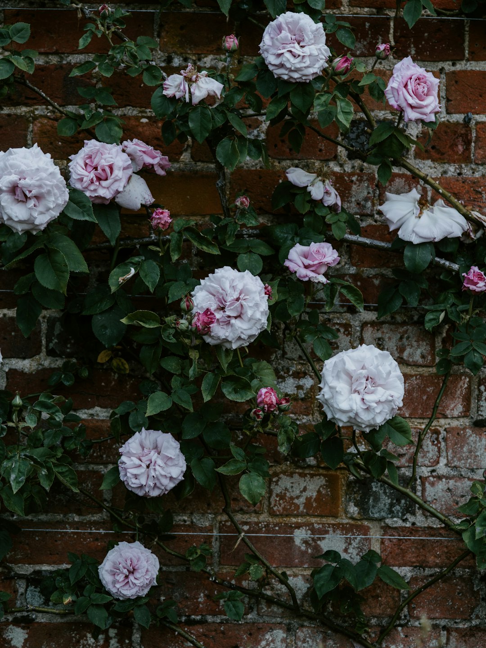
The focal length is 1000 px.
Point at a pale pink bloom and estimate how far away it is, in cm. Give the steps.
Position in the image: (361, 387)
Edges: (324, 410), (398, 365)
Size in the image = √((398 - 324)² + (410 - 365)²) = 87 px
Actual size ≈ 11.0 cm
Distance = focal length · actual size / size in the image = 1000 · 11.0 / 87 = 126.4 cm
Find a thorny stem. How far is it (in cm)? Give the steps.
Position in the image: (428, 427)
Edges: (408, 487), (450, 369)
Size in the image = √((450 - 408)² + (487 - 369)²) = 125 px
Actual size ≈ 18.0 cm
Distance = focal length · actual size / size in the image = 1000 · 18.0 / 125 = 144.0 cm
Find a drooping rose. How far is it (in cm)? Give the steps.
Position in the image: (422, 218)
Edges: (379, 207), (466, 229)
Size in the image = √((466 - 379)² + (229 - 207)²) = 90 px
Actual size ≈ 12.8 cm
Distance = focal length · actual size / size in the image = 1000 · 12.8 / 90 = 142.2 cm
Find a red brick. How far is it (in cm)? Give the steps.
Position in the image: (294, 542)
Edges: (221, 545), (369, 540)
Size in the image = √((369 - 221)² + (545 - 540)²) = 148 px
Actual size ≈ 21.4 cm
Distance = focal length · actual size / size in the image = 1000 · 21.4 / 148 = 144.6 cm
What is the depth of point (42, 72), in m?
1.449
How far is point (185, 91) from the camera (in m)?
1.349
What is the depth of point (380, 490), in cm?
145.1
